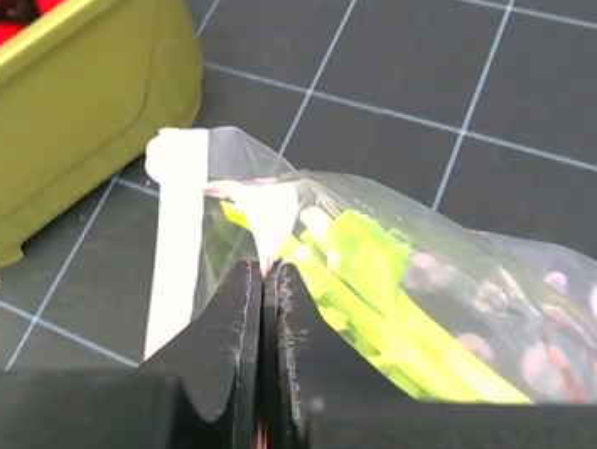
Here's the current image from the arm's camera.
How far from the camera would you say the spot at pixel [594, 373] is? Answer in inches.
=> 13.5 in
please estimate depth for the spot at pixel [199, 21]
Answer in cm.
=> 50.2 cm
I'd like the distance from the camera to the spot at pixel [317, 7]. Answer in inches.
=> 19.3 in
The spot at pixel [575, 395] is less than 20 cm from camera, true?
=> No
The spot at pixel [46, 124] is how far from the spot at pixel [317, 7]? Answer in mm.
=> 234 mm
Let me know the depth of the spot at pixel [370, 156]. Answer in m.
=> 0.435 m
